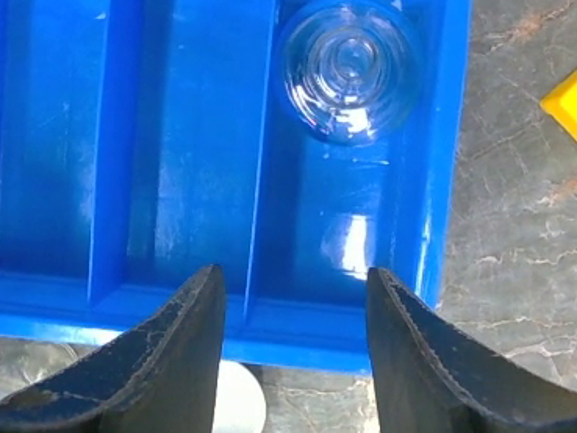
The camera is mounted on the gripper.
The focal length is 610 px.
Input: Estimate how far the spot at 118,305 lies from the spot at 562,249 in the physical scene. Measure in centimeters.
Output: 26.4 centimeters.
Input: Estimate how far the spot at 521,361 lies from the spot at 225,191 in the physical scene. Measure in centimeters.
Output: 21.2 centimeters.
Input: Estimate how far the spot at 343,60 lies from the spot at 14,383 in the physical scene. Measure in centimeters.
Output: 29.1 centimeters.
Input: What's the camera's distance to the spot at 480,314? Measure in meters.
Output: 0.378 meters.
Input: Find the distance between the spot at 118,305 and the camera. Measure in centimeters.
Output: 33.7 centimeters.
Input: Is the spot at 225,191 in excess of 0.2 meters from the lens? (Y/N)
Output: Y.
